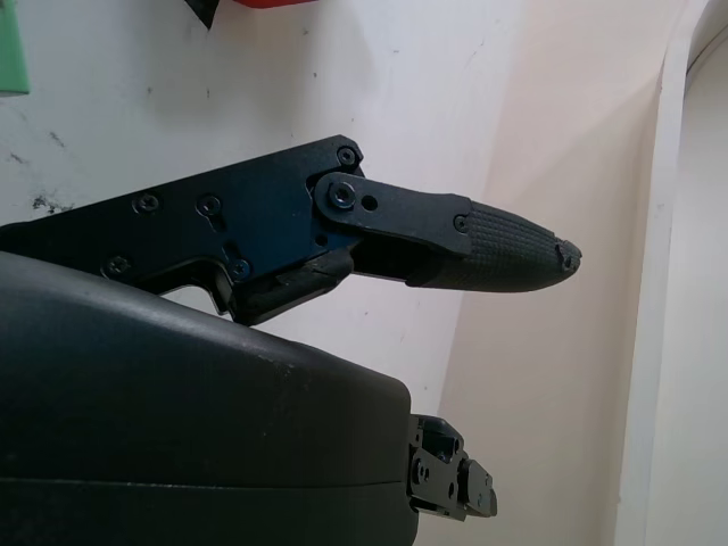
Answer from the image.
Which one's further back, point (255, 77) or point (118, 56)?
point (255, 77)
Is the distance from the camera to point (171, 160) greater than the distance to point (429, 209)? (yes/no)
yes
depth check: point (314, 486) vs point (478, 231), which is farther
point (478, 231)
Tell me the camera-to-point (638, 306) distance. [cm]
49
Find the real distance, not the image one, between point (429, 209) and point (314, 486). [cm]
6
